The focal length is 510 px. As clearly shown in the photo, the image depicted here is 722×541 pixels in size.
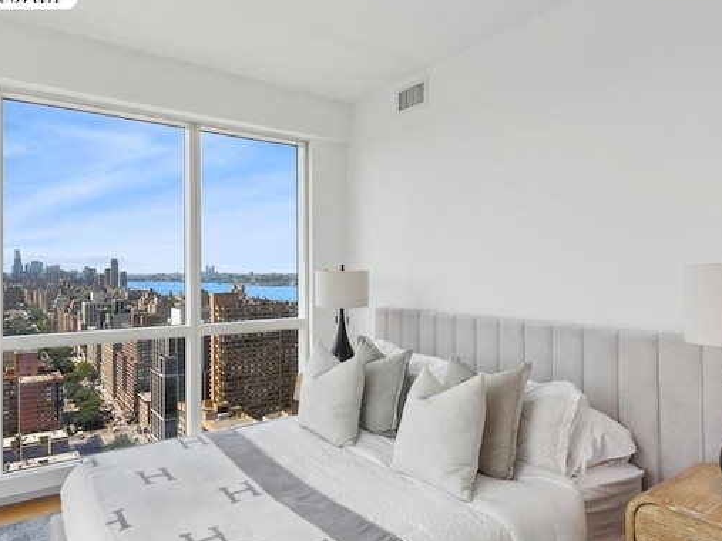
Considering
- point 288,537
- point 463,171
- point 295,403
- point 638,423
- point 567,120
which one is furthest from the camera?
point 295,403

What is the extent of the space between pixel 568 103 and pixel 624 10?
49cm

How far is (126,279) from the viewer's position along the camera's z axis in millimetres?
3748

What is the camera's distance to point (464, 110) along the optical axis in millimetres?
3320

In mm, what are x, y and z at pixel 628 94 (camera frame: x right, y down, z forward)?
(1314, -863, 2420)

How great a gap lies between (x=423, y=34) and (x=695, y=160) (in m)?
1.73

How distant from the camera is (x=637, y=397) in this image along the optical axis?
2287 mm

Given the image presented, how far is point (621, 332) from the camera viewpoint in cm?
237

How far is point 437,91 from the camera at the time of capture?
3.53 metres

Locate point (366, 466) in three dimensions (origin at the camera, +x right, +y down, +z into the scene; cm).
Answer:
(3, 88, 230)

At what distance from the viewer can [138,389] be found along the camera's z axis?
3.77m

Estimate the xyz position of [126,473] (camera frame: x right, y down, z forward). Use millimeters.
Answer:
(-1022, 884, 2271)

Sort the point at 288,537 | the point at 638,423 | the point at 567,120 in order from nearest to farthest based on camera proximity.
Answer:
the point at 288,537
the point at 638,423
the point at 567,120

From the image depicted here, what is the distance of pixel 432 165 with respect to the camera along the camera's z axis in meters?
3.58

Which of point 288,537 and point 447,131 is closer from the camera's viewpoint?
point 288,537

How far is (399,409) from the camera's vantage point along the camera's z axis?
273 centimetres

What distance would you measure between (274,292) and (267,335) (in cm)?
37

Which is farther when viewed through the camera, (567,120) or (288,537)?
(567,120)

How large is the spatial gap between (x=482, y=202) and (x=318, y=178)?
1.70 metres

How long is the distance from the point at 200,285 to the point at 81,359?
0.93m

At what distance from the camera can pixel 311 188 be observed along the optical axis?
440 cm

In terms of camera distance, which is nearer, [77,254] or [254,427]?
[254,427]

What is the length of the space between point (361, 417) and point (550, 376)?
3.39 feet
